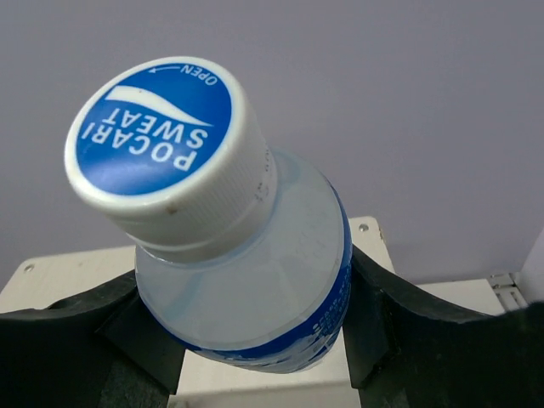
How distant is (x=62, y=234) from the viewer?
63.3cm

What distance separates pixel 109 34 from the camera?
1.314 feet

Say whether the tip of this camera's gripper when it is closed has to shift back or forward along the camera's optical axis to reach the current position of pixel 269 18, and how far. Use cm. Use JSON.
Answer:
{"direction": "forward", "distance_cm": 24.4}

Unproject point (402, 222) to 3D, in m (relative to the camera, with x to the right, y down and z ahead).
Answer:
(0.232, 0.037, 0.627)

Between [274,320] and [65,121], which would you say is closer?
[274,320]

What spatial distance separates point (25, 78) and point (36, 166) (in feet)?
0.50

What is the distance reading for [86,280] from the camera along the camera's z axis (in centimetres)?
43.1

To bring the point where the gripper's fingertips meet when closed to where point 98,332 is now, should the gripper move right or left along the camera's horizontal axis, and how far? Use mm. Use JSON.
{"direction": "left", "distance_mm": 31}

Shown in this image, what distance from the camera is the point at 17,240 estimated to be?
64.2 centimetres

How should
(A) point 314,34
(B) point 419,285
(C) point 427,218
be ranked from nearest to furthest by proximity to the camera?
(A) point 314,34 < (C) point 427,218 < (B) point 419,285

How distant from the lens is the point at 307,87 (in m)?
0.45

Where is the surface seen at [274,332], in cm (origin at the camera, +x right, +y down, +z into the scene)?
(-0.1, 3.0, 7.7)

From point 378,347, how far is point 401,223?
58.9 centimetres

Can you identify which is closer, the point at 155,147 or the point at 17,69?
the point at 155,147

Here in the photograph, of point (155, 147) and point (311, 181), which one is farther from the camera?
point (311, 181)

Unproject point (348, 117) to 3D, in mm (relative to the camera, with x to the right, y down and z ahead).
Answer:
(101, -122, 483)

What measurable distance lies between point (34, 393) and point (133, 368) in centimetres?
3.0

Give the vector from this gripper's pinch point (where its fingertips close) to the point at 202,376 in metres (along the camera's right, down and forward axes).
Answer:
(-0.068, 0.149, 0.169)

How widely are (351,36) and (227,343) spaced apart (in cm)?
41.9

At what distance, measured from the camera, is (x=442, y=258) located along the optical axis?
702mm

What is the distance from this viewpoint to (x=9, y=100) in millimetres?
454

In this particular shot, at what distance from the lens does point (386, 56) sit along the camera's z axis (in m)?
0.43

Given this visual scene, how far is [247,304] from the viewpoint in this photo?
2.99 inches

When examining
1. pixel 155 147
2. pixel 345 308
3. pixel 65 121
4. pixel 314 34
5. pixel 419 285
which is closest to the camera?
pixel 155 147

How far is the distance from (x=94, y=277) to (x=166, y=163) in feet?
1.48

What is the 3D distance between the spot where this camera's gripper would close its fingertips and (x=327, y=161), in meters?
0.40

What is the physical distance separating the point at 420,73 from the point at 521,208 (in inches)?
14.14
